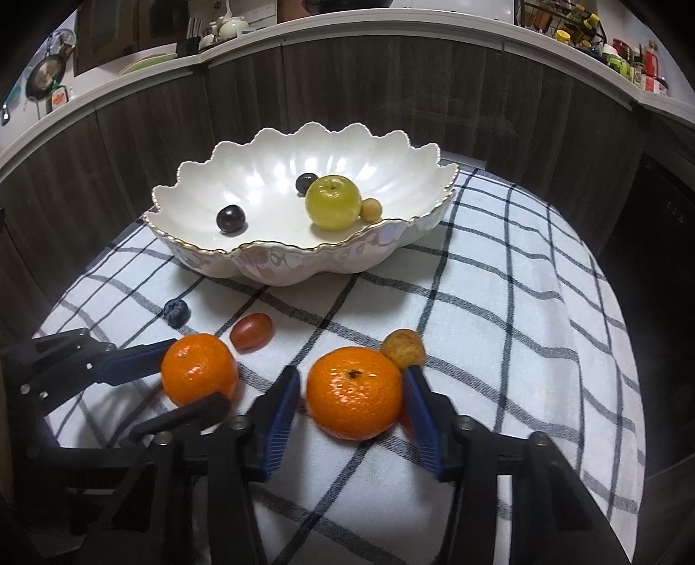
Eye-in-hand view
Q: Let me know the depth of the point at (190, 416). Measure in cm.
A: 9.5 cm
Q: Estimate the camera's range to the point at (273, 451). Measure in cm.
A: 7.3 cm
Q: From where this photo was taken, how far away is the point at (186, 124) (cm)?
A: 67.6 cm
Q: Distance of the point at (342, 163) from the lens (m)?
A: 0.314 m
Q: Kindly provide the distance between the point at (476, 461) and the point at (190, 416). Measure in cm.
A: 11.2 cm
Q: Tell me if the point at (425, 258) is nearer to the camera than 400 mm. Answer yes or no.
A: yes
